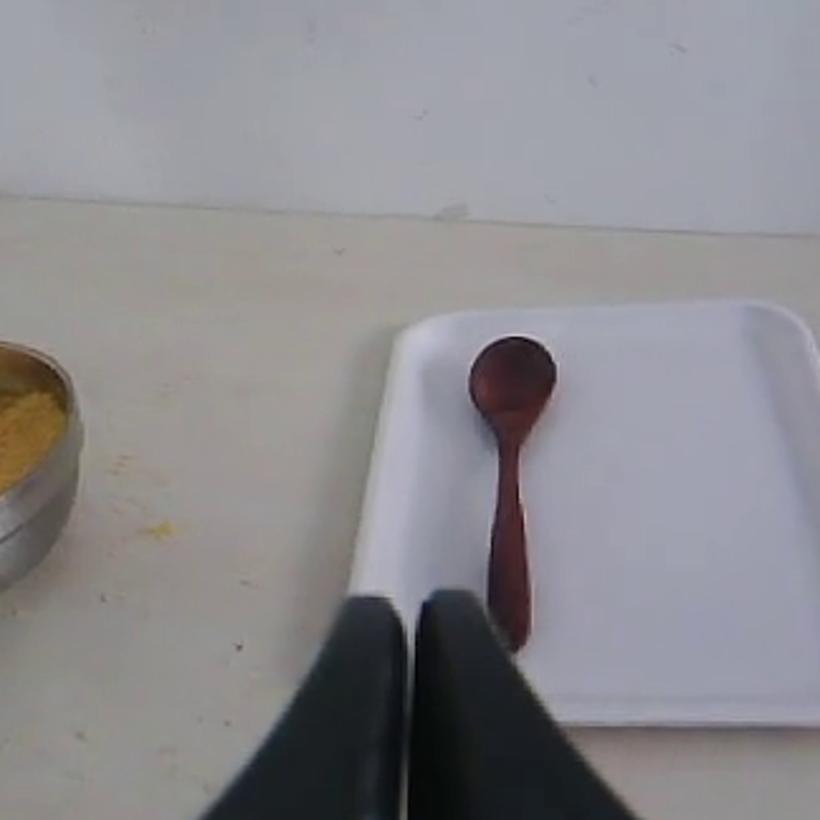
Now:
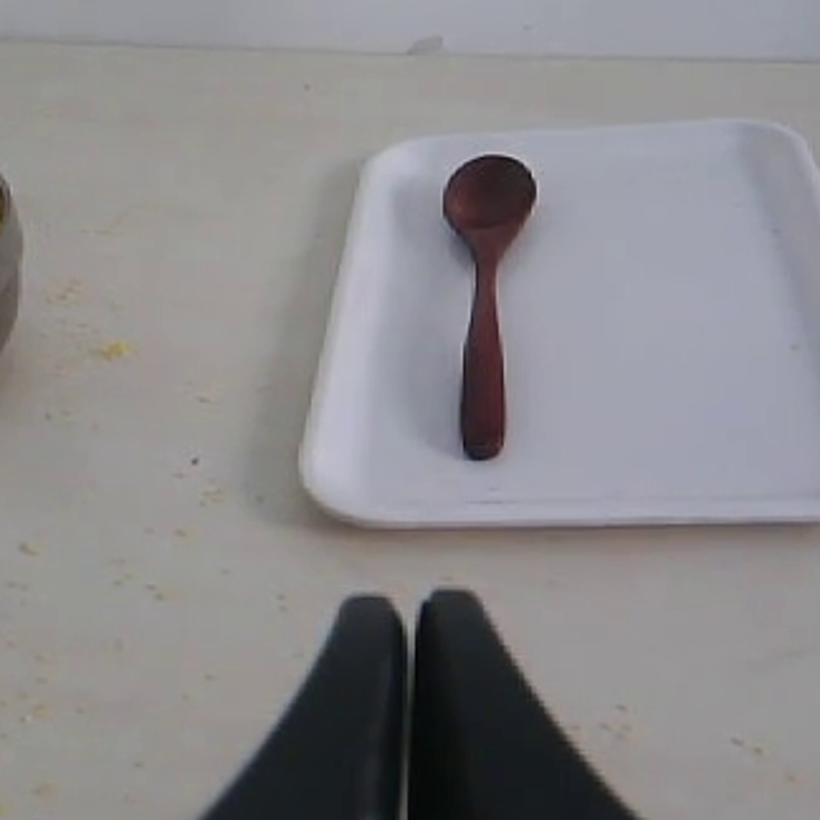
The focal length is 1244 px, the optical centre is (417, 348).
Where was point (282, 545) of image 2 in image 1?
hidden
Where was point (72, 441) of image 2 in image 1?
[123, 624]
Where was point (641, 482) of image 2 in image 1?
[657, 679]
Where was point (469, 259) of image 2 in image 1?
[494, 442]
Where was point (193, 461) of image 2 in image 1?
[237, 648]
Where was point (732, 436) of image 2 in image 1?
[742, 634]
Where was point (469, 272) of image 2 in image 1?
[494, 455]
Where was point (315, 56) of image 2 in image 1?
[347, 222]
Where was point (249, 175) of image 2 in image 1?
[286, 347]
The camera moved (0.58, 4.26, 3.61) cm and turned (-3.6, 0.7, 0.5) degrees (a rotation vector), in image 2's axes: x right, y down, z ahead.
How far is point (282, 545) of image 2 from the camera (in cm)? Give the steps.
Same point in image 1: hidden, so can't triangulate
Depth ~ 38.7 cm
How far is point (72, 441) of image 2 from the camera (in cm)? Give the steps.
Same point in image 1: (123, 624)
Lens distortion: small
With the camera's turn undone = (123, 624) rotated by (3.6, -0.7, -0.5) degrees = (113, 546)
Shift in y = 546 - 441 = 105 px
Pixels from centre = 546 - 348 = 198 px
Depth = (focal length * move down - pixels from centre * move ahead) / shift = (1244 * 4.26 - 198 * 3.61) / 105 = (5299.44 - 714.78) / 105 = 4584.66 / 105 = 43.7 cm
